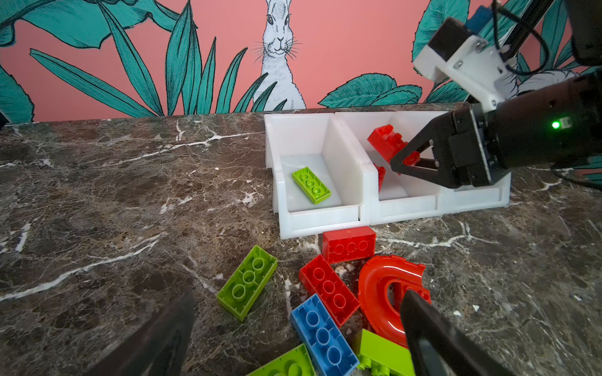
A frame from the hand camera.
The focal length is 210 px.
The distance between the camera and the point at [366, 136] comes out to 40.1cm.
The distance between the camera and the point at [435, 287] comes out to 26.2cm.
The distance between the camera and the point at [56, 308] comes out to 20.8cm.
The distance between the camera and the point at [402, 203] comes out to 28.8cm.
